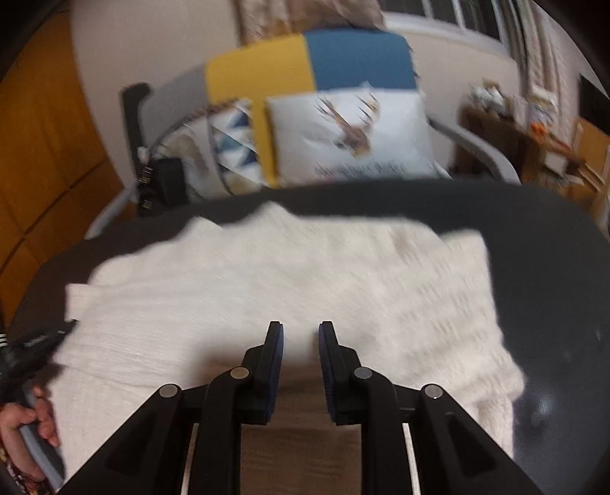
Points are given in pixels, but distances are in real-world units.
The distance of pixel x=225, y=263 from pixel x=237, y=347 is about 9.3 cm.
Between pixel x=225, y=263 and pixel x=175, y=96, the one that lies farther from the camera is pixel x=175, y=96.
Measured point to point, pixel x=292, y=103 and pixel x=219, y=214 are 51.4 cm apart.
